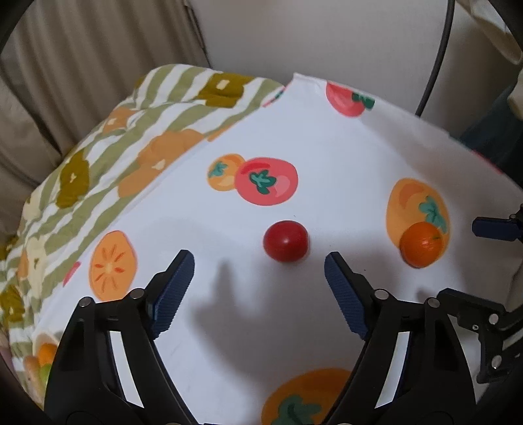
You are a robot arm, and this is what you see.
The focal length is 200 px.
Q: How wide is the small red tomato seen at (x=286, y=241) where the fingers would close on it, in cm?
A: About 3.3 cm.
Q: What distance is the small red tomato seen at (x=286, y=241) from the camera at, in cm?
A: Depth: 13.5 cm.
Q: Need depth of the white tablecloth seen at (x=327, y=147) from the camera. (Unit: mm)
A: Depth: 206 mm.
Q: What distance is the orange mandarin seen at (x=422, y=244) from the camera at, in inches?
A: 4.4 in or so.
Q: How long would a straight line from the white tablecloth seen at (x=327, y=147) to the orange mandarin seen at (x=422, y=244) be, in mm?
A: Looks like 140 mm.
